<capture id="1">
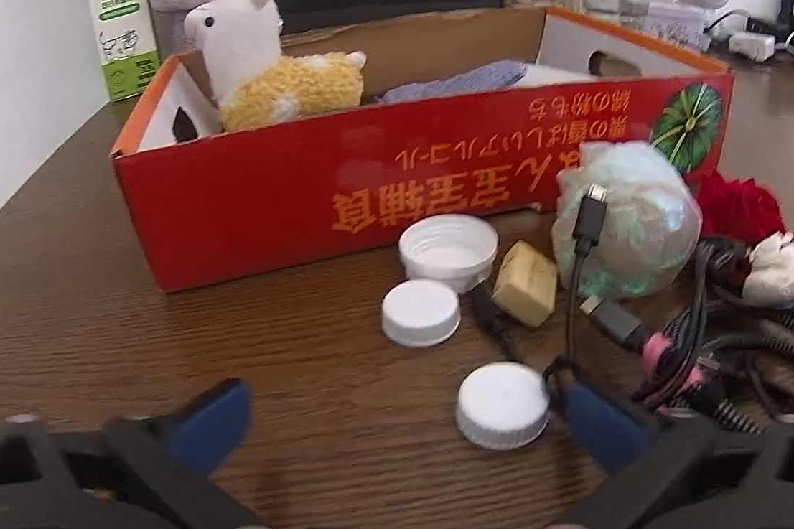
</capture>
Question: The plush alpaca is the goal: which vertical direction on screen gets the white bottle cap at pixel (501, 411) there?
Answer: up

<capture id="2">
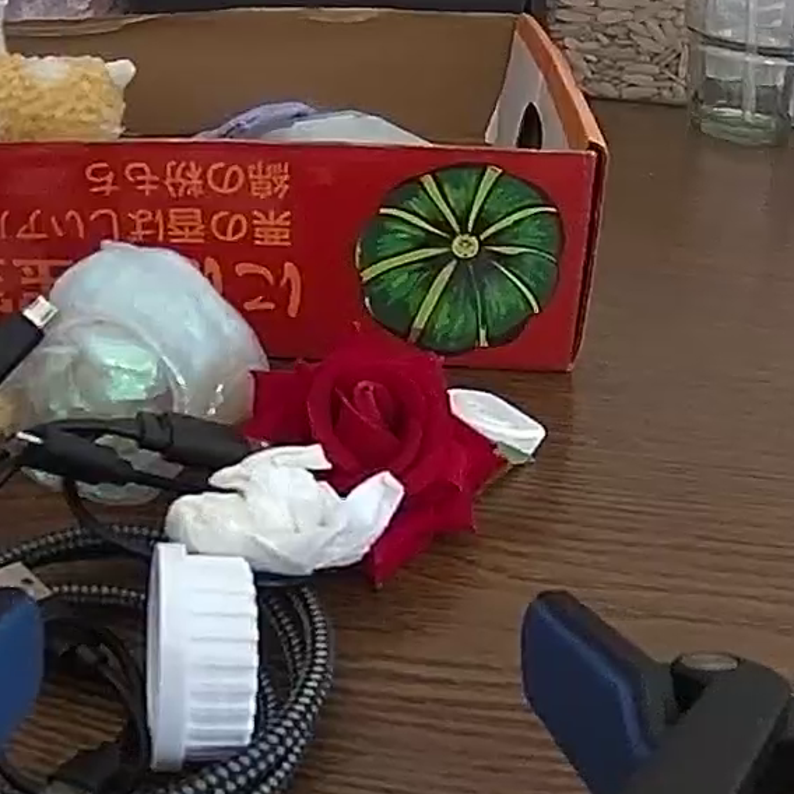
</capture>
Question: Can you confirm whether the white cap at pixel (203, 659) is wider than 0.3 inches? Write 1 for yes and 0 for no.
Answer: 1

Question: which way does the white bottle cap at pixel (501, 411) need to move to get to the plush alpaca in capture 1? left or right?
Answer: left

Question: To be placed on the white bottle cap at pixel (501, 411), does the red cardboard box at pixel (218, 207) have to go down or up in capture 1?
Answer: down

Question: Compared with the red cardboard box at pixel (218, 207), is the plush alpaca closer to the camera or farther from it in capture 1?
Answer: farther

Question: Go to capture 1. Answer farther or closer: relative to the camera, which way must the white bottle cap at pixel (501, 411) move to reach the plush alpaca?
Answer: farther

